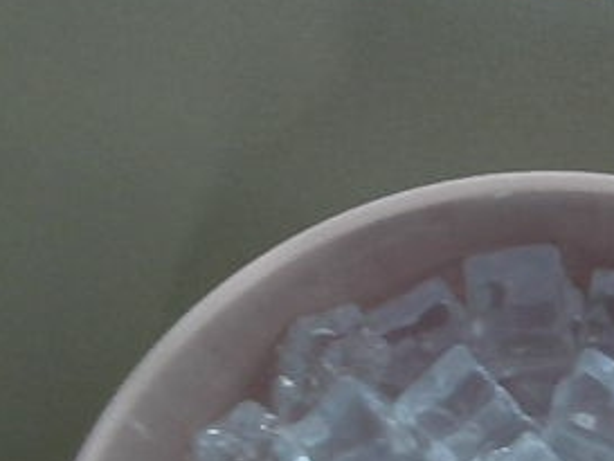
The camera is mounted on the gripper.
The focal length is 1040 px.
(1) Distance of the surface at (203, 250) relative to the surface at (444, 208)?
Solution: 0.117m
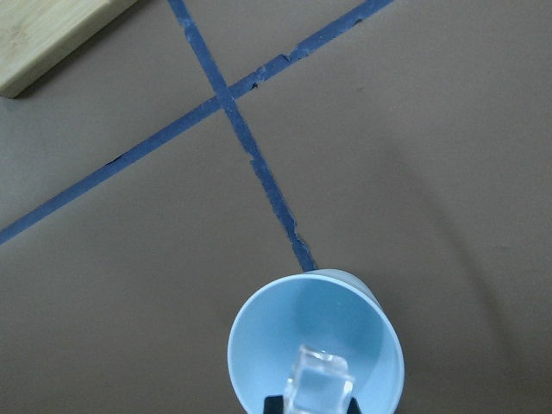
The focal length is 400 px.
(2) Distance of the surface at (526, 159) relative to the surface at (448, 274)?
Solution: 0.079m
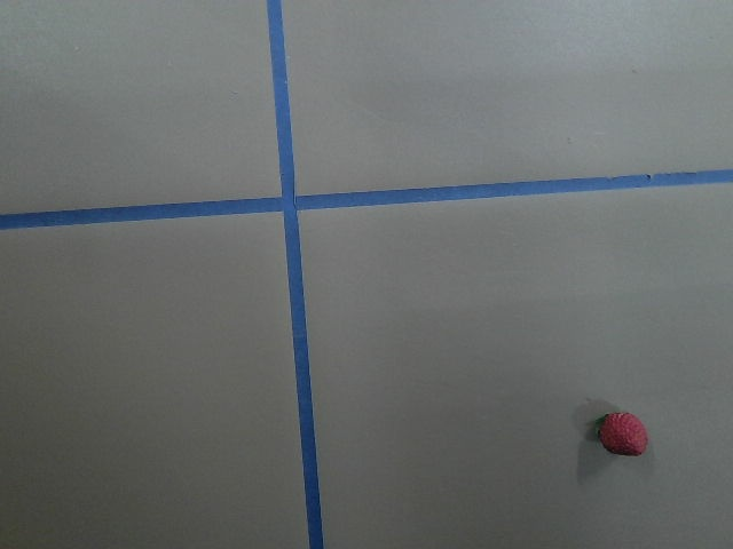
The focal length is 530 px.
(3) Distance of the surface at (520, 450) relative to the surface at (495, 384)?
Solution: 0.052m
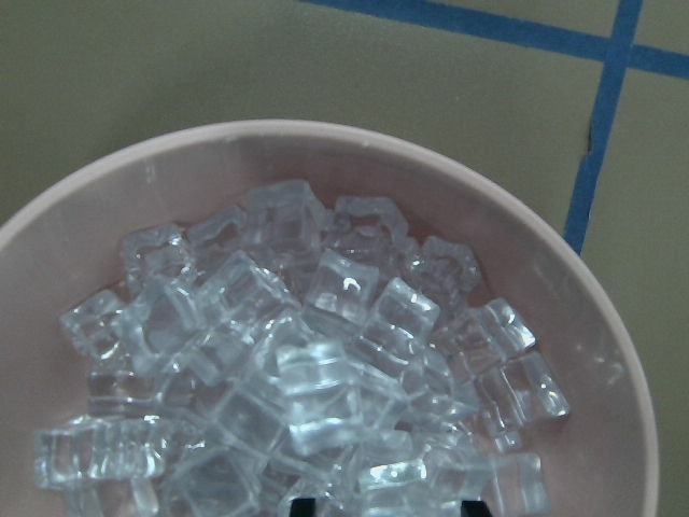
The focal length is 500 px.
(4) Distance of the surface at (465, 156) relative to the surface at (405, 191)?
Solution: 0.080m
